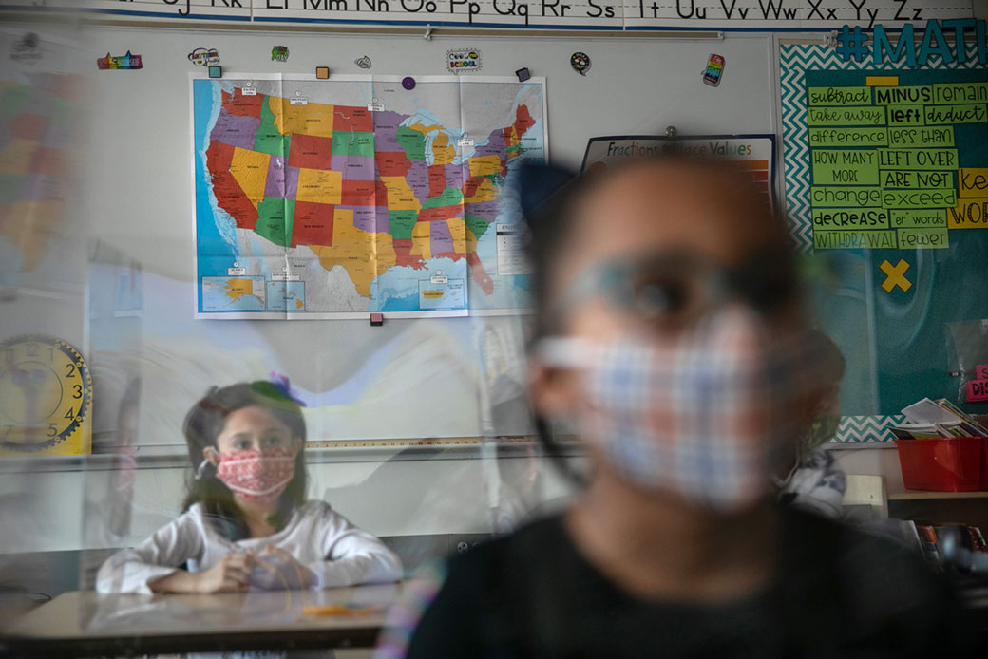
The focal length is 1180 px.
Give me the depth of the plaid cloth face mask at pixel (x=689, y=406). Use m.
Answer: 0.637
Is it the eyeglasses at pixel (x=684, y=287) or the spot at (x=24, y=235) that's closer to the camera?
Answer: eyeglasses at pixel (x=684, y=287)
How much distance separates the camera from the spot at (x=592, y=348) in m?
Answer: 0.633
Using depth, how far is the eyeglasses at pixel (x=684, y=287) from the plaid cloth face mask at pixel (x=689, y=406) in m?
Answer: 0.065
